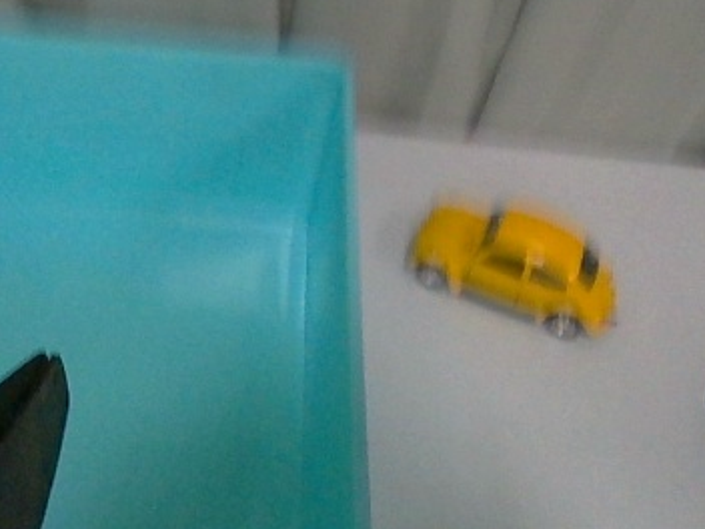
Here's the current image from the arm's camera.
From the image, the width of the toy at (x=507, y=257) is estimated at 4.7cm.
